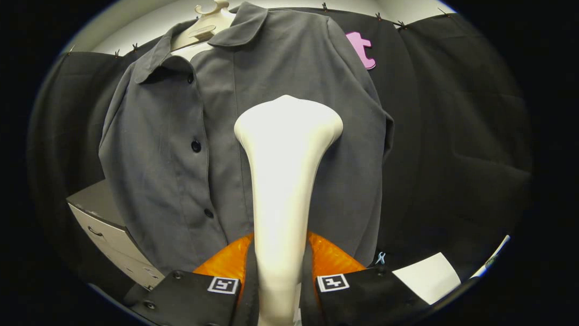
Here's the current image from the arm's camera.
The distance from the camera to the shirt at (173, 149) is 7.2 inches.
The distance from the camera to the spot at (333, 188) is 7.7 inches.
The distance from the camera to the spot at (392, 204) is 36.5 inches.
